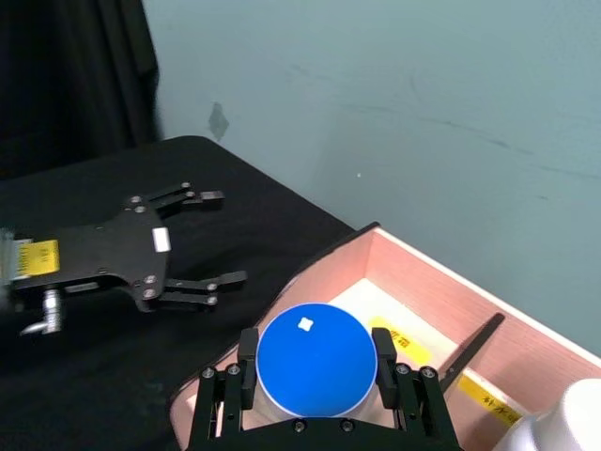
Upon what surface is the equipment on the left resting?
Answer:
A black cloth-covered table.
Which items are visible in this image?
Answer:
Visible are two black grippers, a round blue-topped object, an open pink box, yellow labels, a white rounded object, a black cloth and a wall.
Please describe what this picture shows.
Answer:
A black gripper holds a round object with a blue top over an open pink box, while another black gripper rests nearby in front of a pale blue-grey wall.
please estimate depth for the spot at pixel (x=457, y=336)
Report lengths in centimetres. Answer in a sentence.
Answer:
In this image, the depth of the spot at pixel (x=457, y=336) is roughly 27.0 cm.
Give me the direct distance from the spot at pixel (x=457, y=336) to the blue-lidded jar at pixel (x=316, y=359). Report lengths in centimetres. Answer in a sentence.
Answer:
The distance separating the spot at pixel (x=457, y=336) and the blue-lidded jar at pixel (x=316, y=359) is roughly 17.0 cm.
In this picture, how far from the camera is the blue-lidded jar at pixel (x=316, y=359) in centimetres? Answer in a sentence.
Answer:
The camera is separated from the blue-lidded jar at pixel (x=316, y=359) by 14.3 cm.
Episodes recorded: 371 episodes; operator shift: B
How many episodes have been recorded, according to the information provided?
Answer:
A total of 371 episodes have been recorded.
